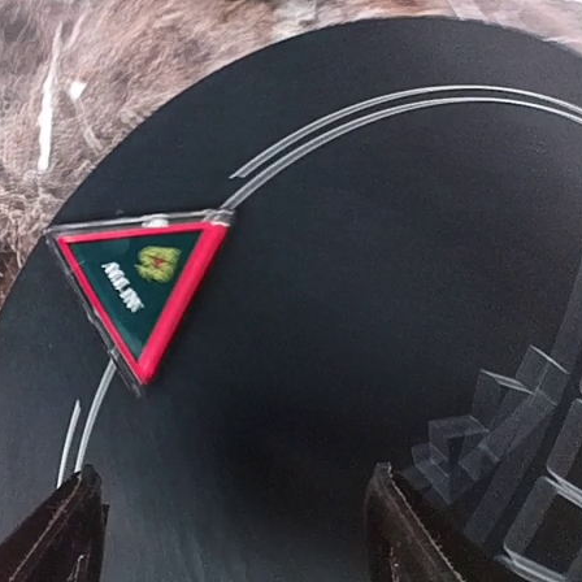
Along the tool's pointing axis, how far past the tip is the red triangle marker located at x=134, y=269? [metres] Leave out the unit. 0.075
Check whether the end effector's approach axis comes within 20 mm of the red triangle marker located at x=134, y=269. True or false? False.
